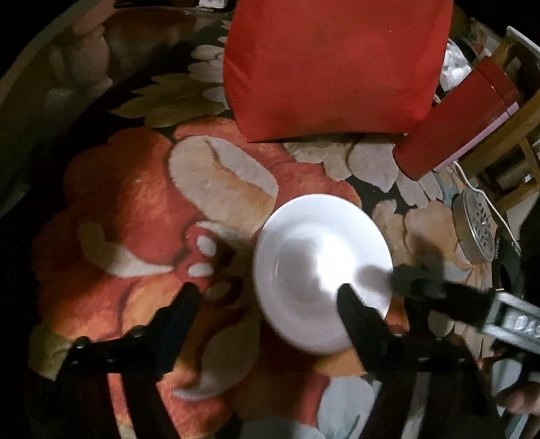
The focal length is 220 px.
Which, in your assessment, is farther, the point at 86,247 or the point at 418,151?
the point at 418,151

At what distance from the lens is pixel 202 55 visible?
27.5 cm

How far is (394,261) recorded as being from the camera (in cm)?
21.5

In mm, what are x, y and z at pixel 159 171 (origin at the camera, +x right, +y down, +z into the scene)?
(-102, -45, 184)

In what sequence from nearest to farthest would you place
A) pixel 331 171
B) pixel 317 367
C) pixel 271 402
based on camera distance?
pixel 271 402 < pixel 317 367 < pixel 331 171

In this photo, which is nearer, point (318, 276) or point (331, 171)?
point (318, 276)

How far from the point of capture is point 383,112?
0.672ft

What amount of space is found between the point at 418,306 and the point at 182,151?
309 millimetres

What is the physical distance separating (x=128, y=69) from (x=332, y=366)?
0.449 m

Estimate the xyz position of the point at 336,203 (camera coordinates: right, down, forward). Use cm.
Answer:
(5.0, -1.2, 16.1)

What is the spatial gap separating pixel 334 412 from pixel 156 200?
0.822 ft

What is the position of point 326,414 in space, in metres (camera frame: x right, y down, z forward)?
(0.051, 0.174, 0.136)

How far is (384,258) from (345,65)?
0.515ft

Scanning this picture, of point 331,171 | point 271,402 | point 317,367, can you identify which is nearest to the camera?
point 271,402

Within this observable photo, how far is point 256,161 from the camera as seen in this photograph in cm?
21.5

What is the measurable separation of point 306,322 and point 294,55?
192mm

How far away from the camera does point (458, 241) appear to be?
0.270m

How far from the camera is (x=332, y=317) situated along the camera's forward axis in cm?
15.2

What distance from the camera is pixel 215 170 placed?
199 mm

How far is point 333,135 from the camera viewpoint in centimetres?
26.4

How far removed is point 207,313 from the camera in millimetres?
152

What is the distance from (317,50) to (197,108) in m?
0.155

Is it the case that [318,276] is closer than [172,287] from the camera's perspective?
No
